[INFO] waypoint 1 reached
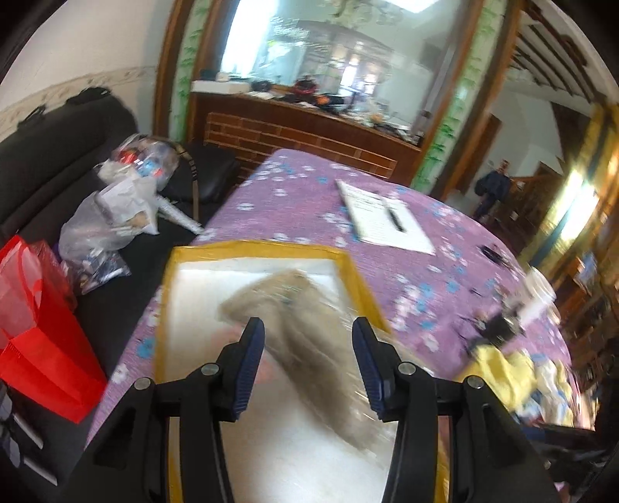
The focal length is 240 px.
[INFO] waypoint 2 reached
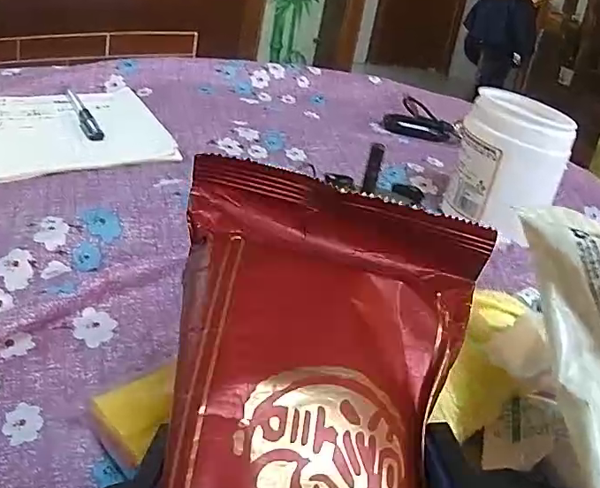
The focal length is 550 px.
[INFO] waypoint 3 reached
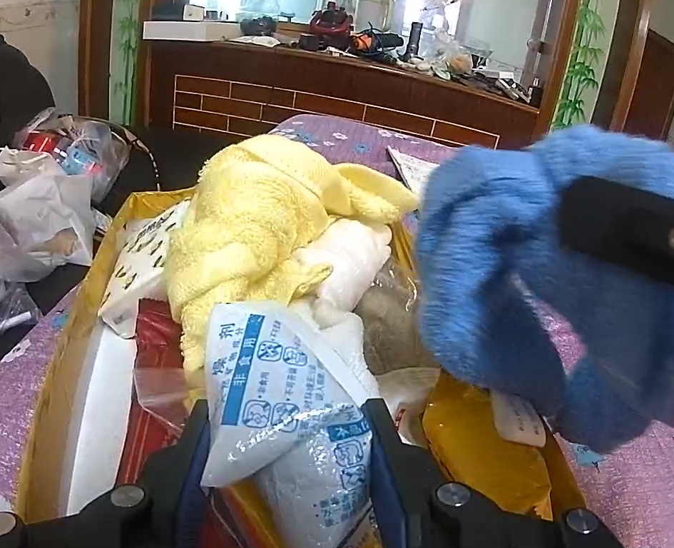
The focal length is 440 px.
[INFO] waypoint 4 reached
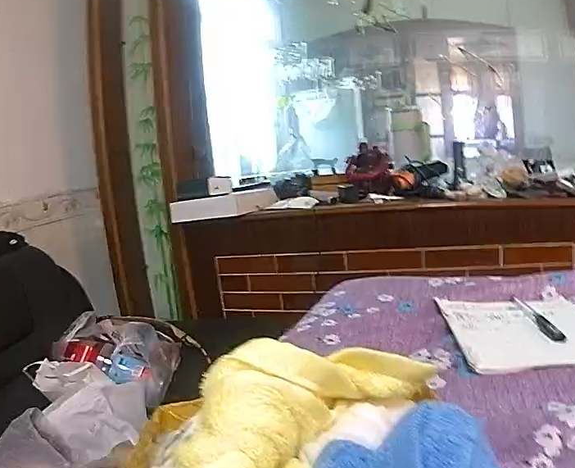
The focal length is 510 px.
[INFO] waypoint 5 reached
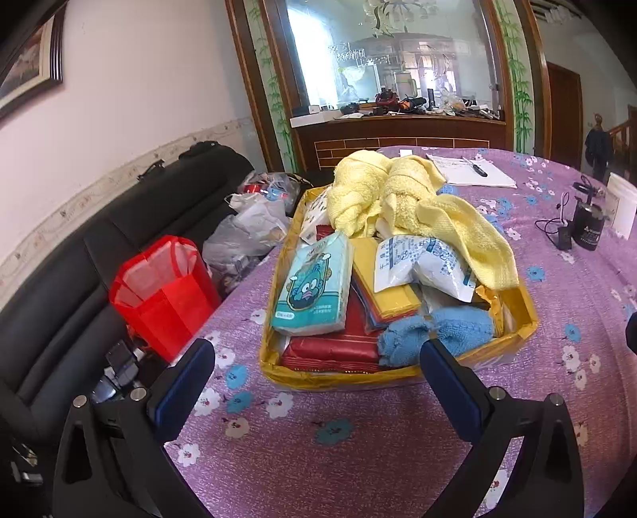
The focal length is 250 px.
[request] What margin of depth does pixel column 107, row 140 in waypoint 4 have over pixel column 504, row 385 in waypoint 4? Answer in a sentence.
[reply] From the camera, pixel column 107, row 140 in waypoint 4 is more distant than pixel column 504, row 385 in waypoint 4 by 1.181 metres.
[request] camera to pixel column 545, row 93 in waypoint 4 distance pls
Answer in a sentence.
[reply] The distance from the camera to pixel column 545, row 93 in waypoint 4 comes out to 1.277 metres.
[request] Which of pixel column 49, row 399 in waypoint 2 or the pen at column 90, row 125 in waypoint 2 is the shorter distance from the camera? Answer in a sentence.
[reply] Comparing pixel column 49, row 399 in waypoint 2 and the pen at column 90, row 125 in waypoint 2, the smaller distance from the camera belongs to pixel column 49, row 399 in waypoint 2.
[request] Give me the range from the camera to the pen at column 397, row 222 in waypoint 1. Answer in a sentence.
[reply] In camera coordinates, the pen at column 397, row 222 in waypoint 1 has a depth of 0.466 metres.
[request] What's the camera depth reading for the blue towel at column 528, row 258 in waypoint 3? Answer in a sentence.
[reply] The distance from the camera to the blue towel at column 528, row 258 in waypoint 3 comes out to 0.118 metres.
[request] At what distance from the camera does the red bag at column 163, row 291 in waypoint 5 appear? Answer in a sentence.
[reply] The red bag at column 163, row 291 in waypoint 5 has a depth from the camera of 0.395 metres.
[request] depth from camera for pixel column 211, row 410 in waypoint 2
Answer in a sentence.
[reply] Pixel column 211, row 410 in waypoint 2 appears at a camera distance of 0.099 metres.
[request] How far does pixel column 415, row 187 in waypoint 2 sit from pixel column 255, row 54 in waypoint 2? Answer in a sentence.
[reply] Going straight from pixel column 255, row 54 in waypoint 2 to pixel column 415, row 187 in waypoint 2 covers 0.933 metres.
